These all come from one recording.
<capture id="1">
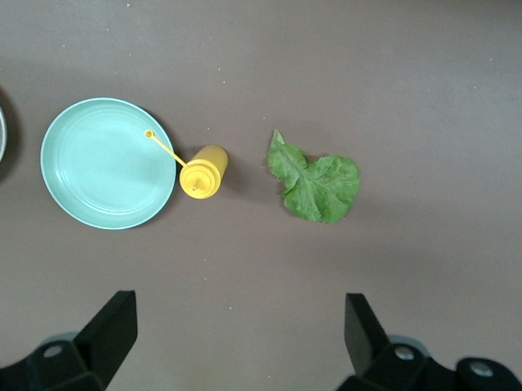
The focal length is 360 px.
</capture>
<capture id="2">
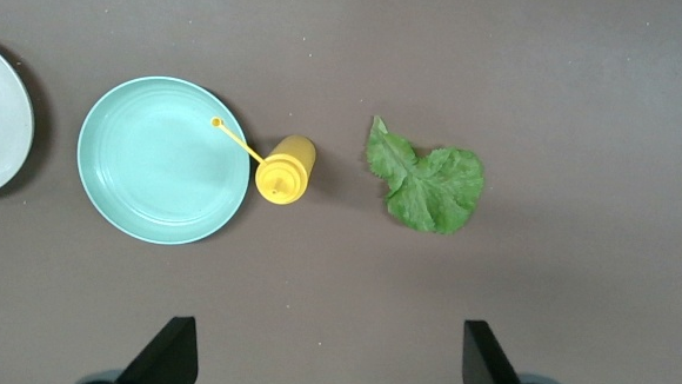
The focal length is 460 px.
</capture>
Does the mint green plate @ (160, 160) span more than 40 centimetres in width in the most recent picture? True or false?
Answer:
false
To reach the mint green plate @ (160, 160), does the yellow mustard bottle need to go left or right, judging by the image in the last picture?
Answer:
left
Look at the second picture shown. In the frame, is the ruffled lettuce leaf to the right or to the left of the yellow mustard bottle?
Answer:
right
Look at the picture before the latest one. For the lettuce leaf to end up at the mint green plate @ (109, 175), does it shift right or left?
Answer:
left
